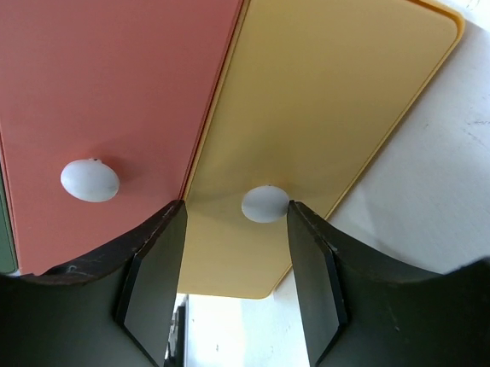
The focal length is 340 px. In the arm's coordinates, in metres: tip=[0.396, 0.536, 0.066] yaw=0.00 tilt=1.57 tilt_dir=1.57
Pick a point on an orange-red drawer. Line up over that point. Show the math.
Orange-red drawer: at (111, 60)
Going straight down, the gripper lands at: (235, 207)
Offset right in the picture ~ 0.052 m (measured parallel to the ground, though from here the point appears left of the landing spot)
Offset up in the picture ~ 0.008 m
Picture right, in the arm's axes = (cos(yaw), sin(yaw)) = (cos(0.00), sin(0.00)) = (1.000, 0.000)
Picture up, in the arm's axes = (-sin(yaw), cos(yaw)) = (0.000, 1.000)
Move = offset right * picture right + offset up * picture up = 0.052 * (1.000, 0.000) + 0.008 * (0.000, 1.000) = (0.052, 0.008) m
Target = tip + move = (0.396, 0.536) + (0.052, 0.008) = (0.448, 0.544) m
Distance to move = sqrt(0.052**2 + 0.008**2) = 0.053 m
Lined up before moving (within 0.02 m)? 0.053 >= 0.02, so no
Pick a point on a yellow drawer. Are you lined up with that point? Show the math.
Yellow drawer: at (331, 85)
Going straight down, the gripper lands at: (235, 207)
Offset right in the picture ~ 0.066 m
Offset up in the picture ~ 0.010 m
Picture right, in the arm's axes = (cos(yaw), sin(yaw)) = (cos(0.00), sin(0.00)) = (1.000, 0.000)
Picture up, in the arm's axes = (-sin(yaw), cos(yaw)) = (0.000, 1.000)
Move = offset right * picture right + offset up * picture up = 0.066 * (1.000, 0.000) + 0.010 * (0.000, 1.000) = (0.066, 0.010) m
Target = tip + move = (0.396, 0.536) + (0.066, 0.010) = (0.462, 0.546) m
Distance to move = sqrt(0.066**2 + 0.010**2) = 0.067 m
Lined up (within 0.02 m)? 0.067 >= 0.02, so no
